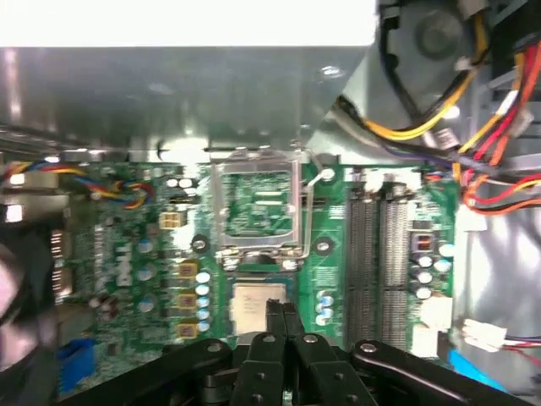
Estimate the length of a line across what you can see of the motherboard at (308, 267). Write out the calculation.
Real size ≈ 23.3 cm
Endpoints: (70, 277), (452, 262)
Size in the image = sqrt((452 - 70)^2 + (277 - 262)^2) = 382 px
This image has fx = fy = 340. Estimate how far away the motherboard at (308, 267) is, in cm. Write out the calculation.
Depth = focal length * real size / size in the image = 340 * 23.3 / 382 = 20.7 cm
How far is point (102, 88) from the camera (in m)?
0.085
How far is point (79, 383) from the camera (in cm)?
21.0
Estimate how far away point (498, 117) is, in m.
0.160
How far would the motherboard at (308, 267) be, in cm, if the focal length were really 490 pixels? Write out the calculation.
Depth = focal length * real size / size in the image = 490 * 23.3 / 382 = 29.9 cm
